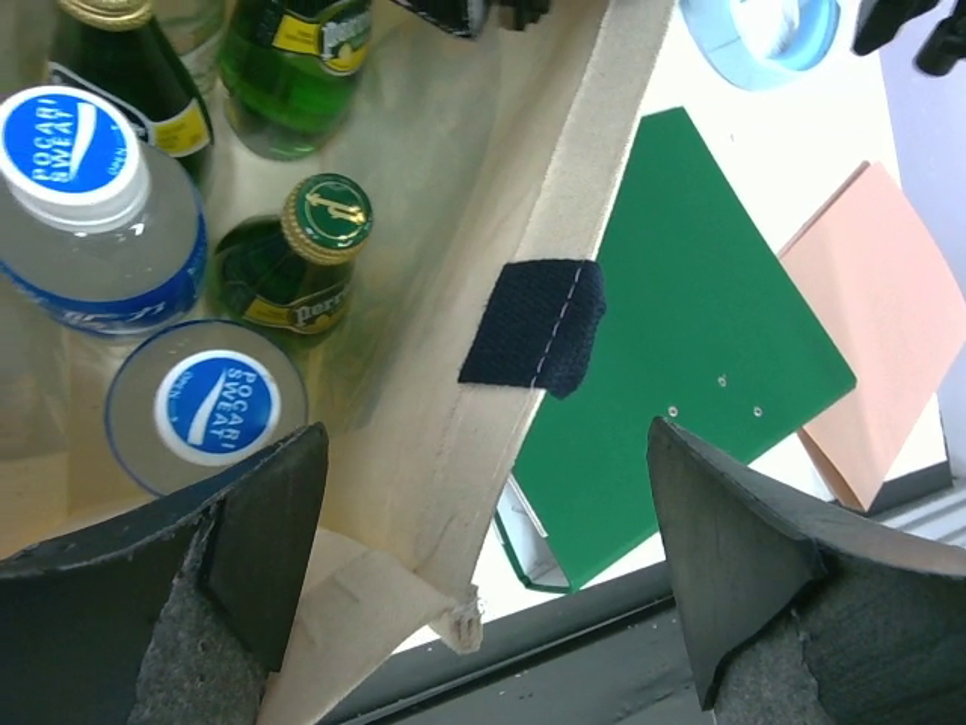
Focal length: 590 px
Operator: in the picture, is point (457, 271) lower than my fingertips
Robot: no
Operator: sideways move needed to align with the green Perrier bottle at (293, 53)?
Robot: left 9.1cm
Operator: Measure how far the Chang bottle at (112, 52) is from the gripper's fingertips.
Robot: 17.6cm
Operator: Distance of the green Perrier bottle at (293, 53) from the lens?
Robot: 27.5cm
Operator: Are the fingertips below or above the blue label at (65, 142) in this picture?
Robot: below
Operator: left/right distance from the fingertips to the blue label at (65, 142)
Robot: left 10.1cm
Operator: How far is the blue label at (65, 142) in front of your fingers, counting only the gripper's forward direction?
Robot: 5.0cm
